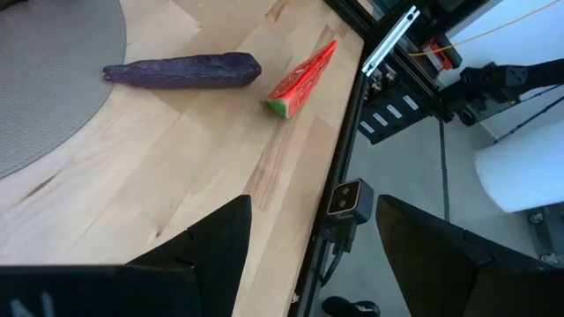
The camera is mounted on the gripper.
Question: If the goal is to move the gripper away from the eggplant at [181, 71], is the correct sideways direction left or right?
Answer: Right.

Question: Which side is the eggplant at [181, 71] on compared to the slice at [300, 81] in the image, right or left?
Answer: Left.

